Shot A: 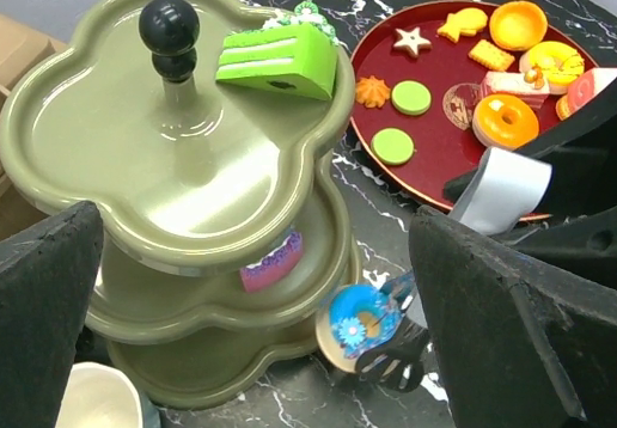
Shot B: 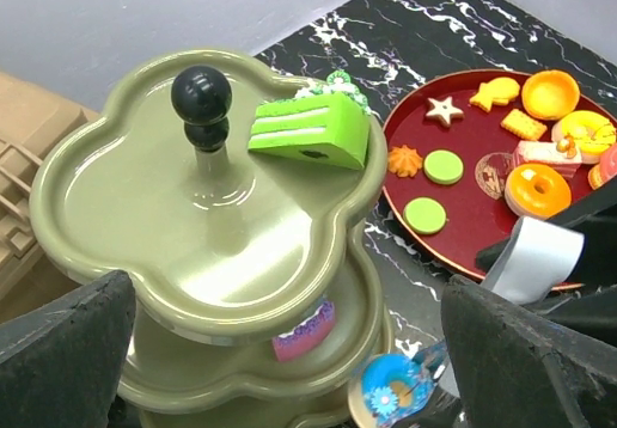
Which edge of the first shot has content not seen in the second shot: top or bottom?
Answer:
Bottom.
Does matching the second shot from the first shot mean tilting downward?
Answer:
No.
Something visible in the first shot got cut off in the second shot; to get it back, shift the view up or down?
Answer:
Down.
